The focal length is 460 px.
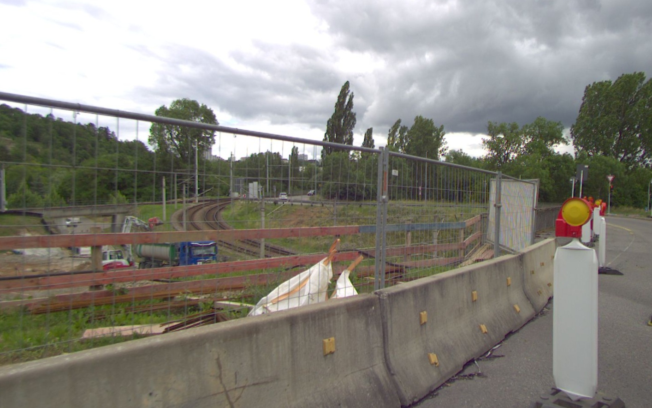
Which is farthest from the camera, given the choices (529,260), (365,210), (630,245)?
(365,210)

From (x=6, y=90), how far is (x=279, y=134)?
64.3 inches

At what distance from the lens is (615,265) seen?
1075cm

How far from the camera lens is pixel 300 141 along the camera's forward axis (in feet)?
11.5

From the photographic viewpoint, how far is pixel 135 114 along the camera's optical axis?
2.69m

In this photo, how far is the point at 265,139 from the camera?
10.7 ft

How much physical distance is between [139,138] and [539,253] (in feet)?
21.0

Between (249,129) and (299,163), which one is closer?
(249,129)

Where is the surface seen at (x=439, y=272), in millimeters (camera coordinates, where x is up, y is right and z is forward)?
(-1247, 2150, 8511)

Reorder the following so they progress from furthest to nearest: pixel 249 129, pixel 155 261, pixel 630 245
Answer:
pixel 155 261, pixel 630 245, pixel 249 129

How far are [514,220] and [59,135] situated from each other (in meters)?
11.2

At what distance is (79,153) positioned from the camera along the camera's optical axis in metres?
2.49

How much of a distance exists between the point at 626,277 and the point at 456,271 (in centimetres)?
363

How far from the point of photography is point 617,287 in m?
7.97

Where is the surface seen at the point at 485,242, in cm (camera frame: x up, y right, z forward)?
(-111, 479, 1340)

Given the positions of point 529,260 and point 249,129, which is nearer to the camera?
point 249,129

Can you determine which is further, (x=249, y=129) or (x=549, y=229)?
(x=549, y=229)

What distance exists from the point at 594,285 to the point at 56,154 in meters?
8.71

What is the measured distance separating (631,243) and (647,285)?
9560mm

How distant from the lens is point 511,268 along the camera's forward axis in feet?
19.0

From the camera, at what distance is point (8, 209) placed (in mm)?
74650

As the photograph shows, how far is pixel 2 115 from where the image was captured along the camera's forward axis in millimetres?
2296

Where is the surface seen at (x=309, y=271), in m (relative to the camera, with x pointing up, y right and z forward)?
(-1.14, -0.27, 8.13)
